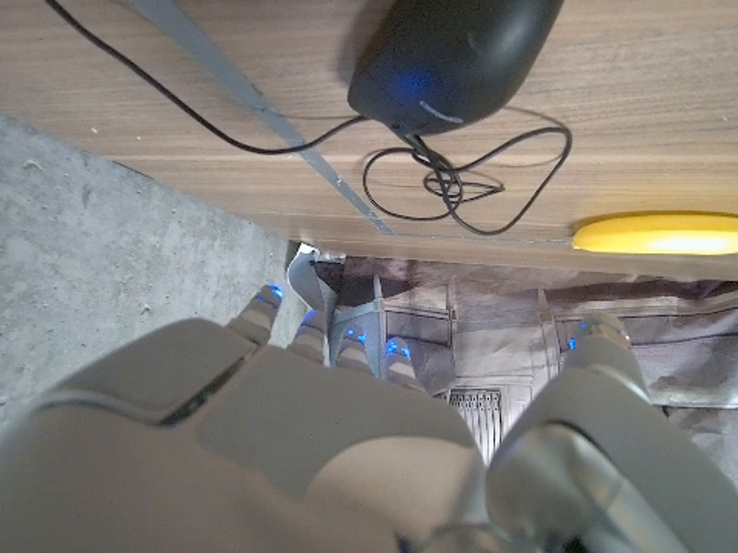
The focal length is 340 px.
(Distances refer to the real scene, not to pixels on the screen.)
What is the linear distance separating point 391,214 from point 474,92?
0.285 m

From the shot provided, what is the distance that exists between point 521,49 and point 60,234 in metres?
0.396

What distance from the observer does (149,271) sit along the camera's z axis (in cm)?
42.1

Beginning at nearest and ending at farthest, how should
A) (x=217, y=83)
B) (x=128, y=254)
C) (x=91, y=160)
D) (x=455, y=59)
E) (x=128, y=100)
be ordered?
(x=455, y=59), (x=217, y=83), (x=128, y=100), (x=91, y=160), (x=128, y=254)

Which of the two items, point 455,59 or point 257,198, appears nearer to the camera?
point 455,59

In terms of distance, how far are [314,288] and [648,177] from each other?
0.637 meters

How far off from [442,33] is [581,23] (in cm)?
6.3

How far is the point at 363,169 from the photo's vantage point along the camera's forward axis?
0.295m

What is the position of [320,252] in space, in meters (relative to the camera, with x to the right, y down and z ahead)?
(-0.111, -0.051, 0.823)

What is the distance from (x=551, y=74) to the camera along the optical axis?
0.157 meters

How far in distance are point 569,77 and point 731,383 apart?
727 millimetres

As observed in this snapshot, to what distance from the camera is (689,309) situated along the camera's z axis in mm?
605

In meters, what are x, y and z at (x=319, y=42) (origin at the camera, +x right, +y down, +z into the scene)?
(-0.022, -0.097, 0.160)

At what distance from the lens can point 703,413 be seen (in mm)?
560

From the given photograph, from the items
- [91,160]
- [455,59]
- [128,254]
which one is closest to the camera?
[455,59]

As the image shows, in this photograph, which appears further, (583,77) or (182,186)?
(182,186)

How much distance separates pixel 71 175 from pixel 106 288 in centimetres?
10.3

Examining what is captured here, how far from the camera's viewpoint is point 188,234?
0.472 metres

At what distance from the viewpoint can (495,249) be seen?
557 mm

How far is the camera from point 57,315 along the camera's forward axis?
0.334 metres

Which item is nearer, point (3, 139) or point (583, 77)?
point (583, 77)

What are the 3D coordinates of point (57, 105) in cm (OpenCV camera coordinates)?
(-21.6, -11.0, 26.1)

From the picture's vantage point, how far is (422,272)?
77.4 cm
